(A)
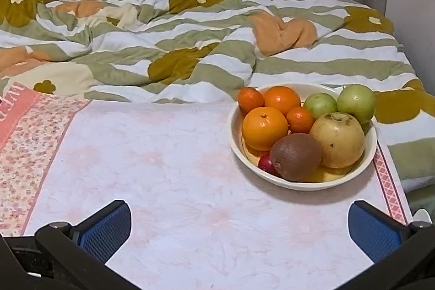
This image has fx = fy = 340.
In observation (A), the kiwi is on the right.
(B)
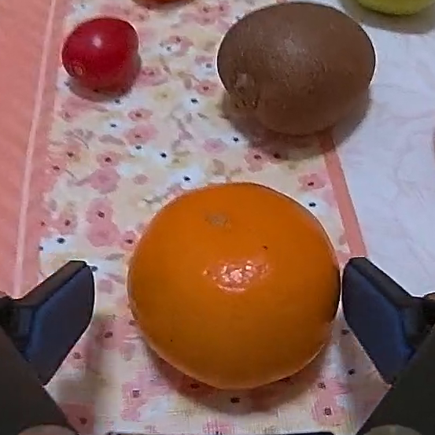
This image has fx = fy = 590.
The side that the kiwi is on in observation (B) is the right.
